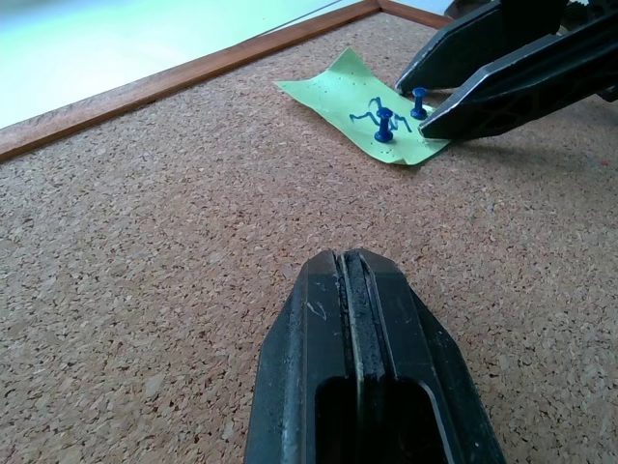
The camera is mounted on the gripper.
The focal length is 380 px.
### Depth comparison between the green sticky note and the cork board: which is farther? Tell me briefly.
the green sticky note

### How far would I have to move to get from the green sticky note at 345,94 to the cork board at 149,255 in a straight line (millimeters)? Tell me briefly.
Looks like 122mm.

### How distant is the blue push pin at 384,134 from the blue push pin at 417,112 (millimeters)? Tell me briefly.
The distance is about 26mm.

